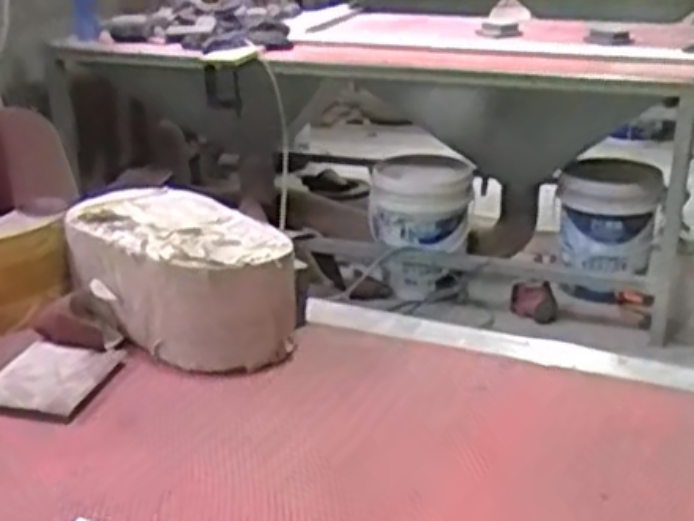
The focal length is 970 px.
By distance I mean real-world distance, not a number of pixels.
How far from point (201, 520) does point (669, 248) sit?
1.999 metres

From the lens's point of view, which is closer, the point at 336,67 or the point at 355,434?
the point at 355,434

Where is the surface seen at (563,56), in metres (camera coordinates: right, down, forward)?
(0.569, -0.536, 2.565)

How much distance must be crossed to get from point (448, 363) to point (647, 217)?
1.816m

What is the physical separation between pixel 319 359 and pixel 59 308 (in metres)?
0.274

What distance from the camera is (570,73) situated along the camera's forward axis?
8.221ft

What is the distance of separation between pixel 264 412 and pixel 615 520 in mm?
323

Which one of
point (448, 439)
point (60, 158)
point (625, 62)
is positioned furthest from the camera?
point (625, 62)

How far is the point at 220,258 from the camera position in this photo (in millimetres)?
938

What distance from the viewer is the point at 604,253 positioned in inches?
102.87

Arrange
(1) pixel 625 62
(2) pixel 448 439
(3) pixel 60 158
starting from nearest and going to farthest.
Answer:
(2) pixel 448 439 < (3) pixel 60 158 < (1) pixel 625 62

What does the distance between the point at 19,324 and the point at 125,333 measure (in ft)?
0.369

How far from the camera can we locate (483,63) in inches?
101.31

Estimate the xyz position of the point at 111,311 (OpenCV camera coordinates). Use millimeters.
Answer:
(-247, 54, 1015)

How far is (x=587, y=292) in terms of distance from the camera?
2.601m

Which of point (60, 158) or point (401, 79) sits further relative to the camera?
point (401, 79)

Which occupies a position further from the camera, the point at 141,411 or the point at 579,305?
the point at 579,305

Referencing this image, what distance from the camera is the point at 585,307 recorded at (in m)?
2.551

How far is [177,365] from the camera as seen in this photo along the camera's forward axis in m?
0.980

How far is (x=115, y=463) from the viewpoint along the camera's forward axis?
82.0cm

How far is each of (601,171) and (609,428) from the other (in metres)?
1.993

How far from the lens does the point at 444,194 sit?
2587 mm

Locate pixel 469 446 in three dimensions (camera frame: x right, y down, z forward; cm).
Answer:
(10.2, 15.5, 81.4)
